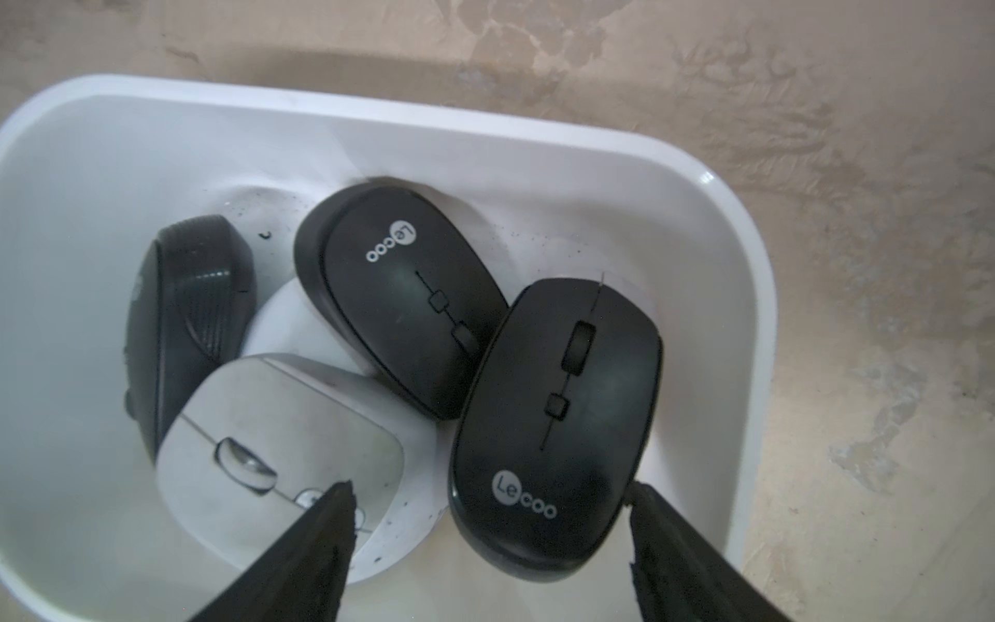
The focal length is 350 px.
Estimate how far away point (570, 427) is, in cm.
10.9
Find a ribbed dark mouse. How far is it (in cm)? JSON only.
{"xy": [189, 301], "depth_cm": 13.0}
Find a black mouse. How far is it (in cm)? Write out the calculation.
Location: (559, 426)
Endpoints: (469, 394), (639, 462)
Size in pixels = √((639 − 469)² + (462 − 394)²) = 183 px
True size ≈ 5.6 cm
Depth = focal length × true size ÷ size in pixels = 350 × 5.6 ÷ 183 = 10.7 cm
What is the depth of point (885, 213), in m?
0.160
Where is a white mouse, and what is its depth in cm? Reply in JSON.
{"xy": [270, 441], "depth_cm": 11.5}
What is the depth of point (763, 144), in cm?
16.2
